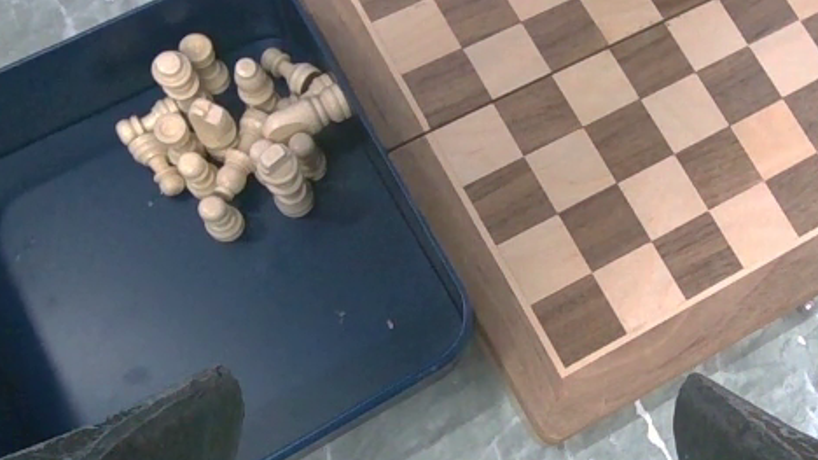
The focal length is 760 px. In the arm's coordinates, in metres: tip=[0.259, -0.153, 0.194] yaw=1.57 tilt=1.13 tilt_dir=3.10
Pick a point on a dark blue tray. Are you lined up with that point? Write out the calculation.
Dark blue tray: at (72, 296)
Spot straight below the gripper: (433, 434)
Gap right in the picture ≈ -0.160 m
Gap up in the picture ≈ 0.056 m
Picture right, in the arm's axes = (cos(yaw), sin(yaw)) = (cos(1.57), sin(1.57)) = (0.001, 1.000)
Picture up, in the arm's axes = (-sin(yaw), cos(yaw)) = (-1.000, 0.001)
Move = gap right * picture right + gap up * picture up = -0.160 * (0.001, 1.000) + 0.056 * (-1.000, 0.001) = (-0.056, -0.160) m
Target = tip + move = (0.259, -0.153) + (-0.056, -0.160) = (0.203, -0.313) m
Distance to move = sqrt((-0.056)^2 + (-0.160)^2) = 0.170 m
Lined up (within 0.02 m)? 0.170 >= 0.02, so no
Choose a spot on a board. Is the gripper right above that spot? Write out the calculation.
Board: at (691, 86)
Spot straight below the gripper: (433, 434)
Gap right in the picture ≈ 0.114 m
Gap up in the picture ≈ 0.158 m
Picture right, in the arm's axes = (cos(yaw), sin(yaw)) = (cos(1.57), sin(1.57)) = (0.001, 1.000)
Picture up, in the arm's axes = (-sin(yaw), cos(yaw)) = (-1.000, 0.001)
Move = gap right * picture right + gap up * picture up = 0.114 * (0.001, 1.000) + 0.158 * (-1.000, 0.001) = (-0.158, 0.114) m
Target = tip + move = (0.259, -0.153) + (-0.158, 0.114) = (0.101, -0.039) m
Distance to move = sqrt((-0.158)^2 + 0.114^2) = 0.195 m
Lined up (within 0.02 m)? 0.195 >= 0.02, so no
